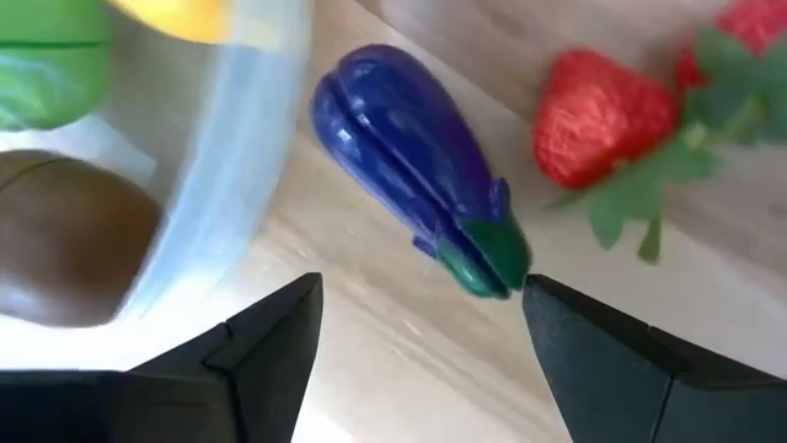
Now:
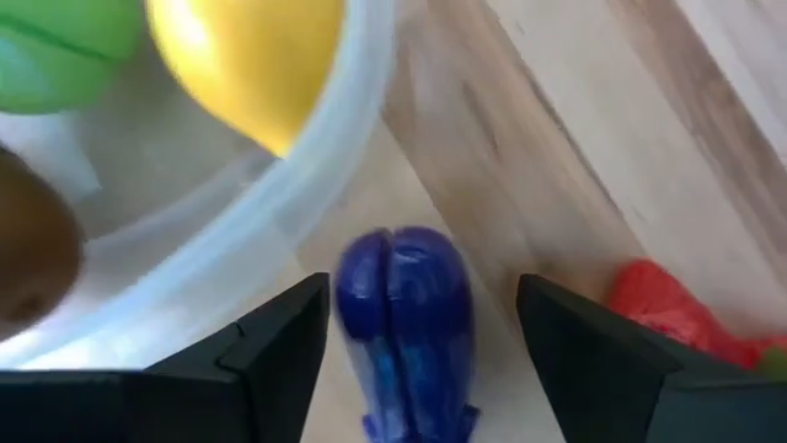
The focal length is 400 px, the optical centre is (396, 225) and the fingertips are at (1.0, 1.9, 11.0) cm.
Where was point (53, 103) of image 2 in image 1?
[84, 103]
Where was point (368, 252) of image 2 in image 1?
[324, 95]
